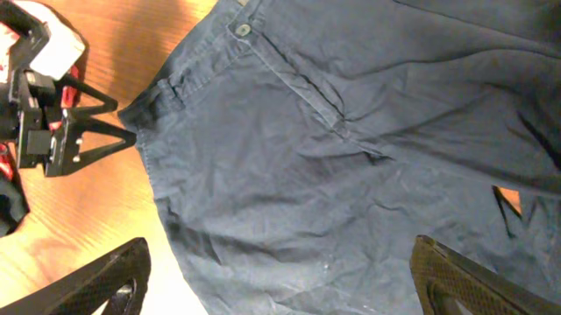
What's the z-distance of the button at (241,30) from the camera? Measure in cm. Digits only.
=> 33.9
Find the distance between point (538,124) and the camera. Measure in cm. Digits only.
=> 24.2
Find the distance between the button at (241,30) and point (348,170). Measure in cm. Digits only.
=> 20.8
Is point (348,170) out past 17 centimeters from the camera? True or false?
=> True.
